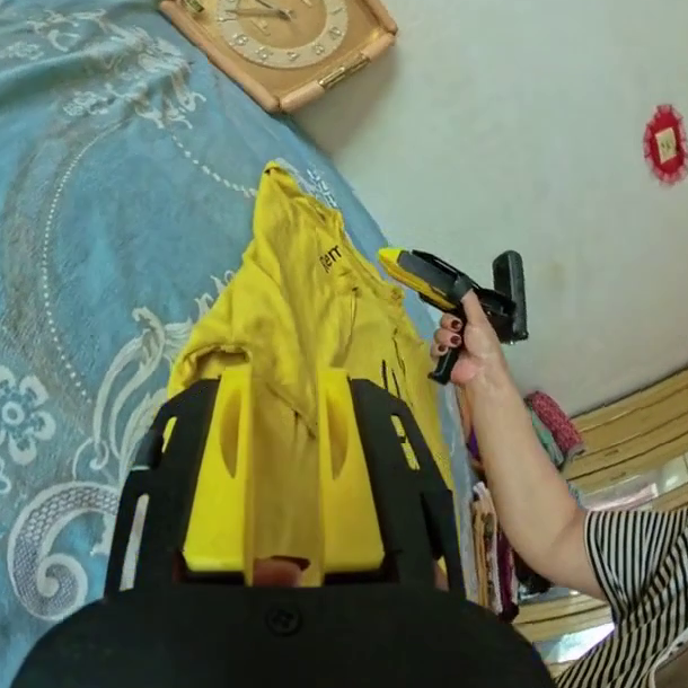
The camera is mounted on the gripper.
[INFO] point [118, 462] depth value: 14 centimetres
[INFO] point [388, 231] depth value: 110 centimetres
[INFO] point [54, 432] depth value: 12 centimetres
[INFO] point [342, 319] depth value: 48 centimetres
[INFO] point [247, 296] depth value: 29 centimetres
[INFO] point [166, 173] depth value: 28 centimetres
[INFO] camera-to-point [122, 153] distance: 23 centimetres
